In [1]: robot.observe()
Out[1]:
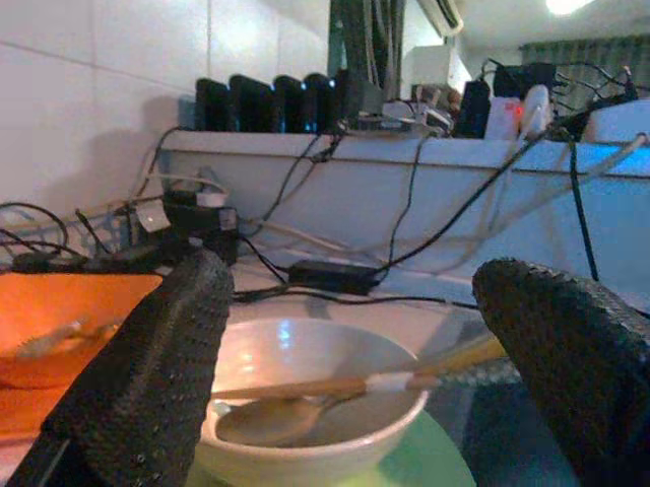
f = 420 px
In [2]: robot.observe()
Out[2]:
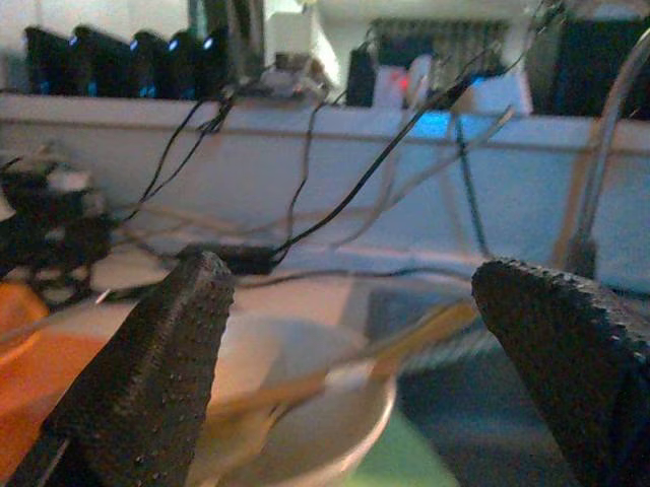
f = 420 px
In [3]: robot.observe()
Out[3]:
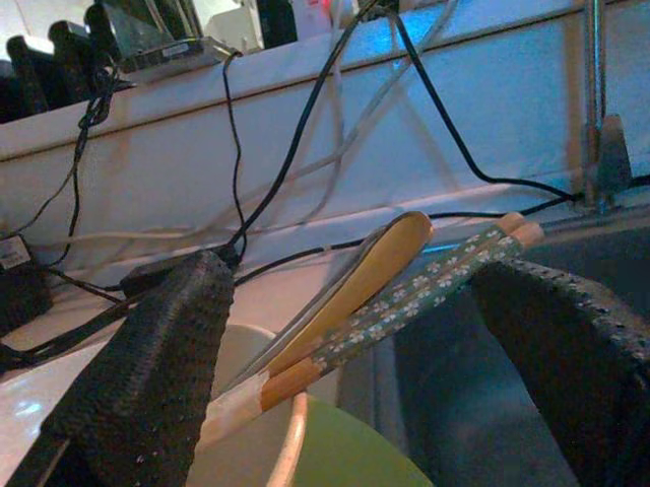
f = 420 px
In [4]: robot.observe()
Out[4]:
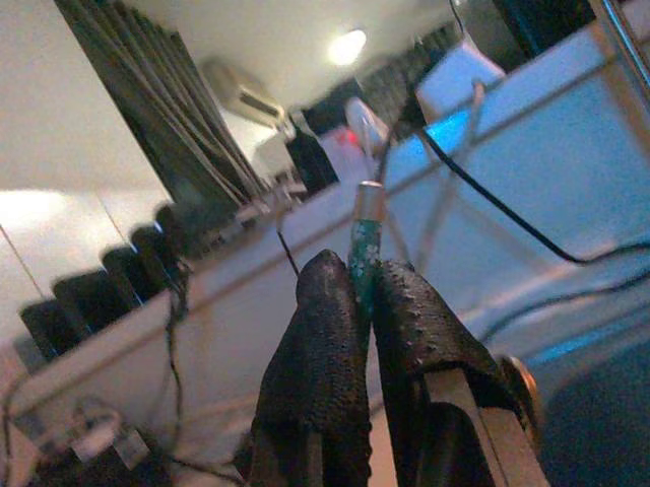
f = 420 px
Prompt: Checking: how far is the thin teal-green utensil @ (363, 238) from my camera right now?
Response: About 97 mm.

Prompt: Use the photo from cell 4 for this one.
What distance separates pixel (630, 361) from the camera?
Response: 323 mm.

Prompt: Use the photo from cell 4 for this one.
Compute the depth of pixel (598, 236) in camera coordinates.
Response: Looks like 399 mm.

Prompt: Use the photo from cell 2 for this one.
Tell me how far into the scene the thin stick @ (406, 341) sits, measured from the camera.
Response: Somewhere near 226 mm.

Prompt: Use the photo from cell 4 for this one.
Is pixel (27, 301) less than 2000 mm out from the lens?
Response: yes

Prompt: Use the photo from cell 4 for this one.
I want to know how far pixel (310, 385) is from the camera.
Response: Roughly 61 mm.

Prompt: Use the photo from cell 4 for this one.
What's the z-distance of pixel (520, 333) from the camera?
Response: Roughly 409 mm from the viewpoint.

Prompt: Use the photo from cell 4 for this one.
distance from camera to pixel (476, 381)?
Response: Roughly 63 mm from the viewpoint.

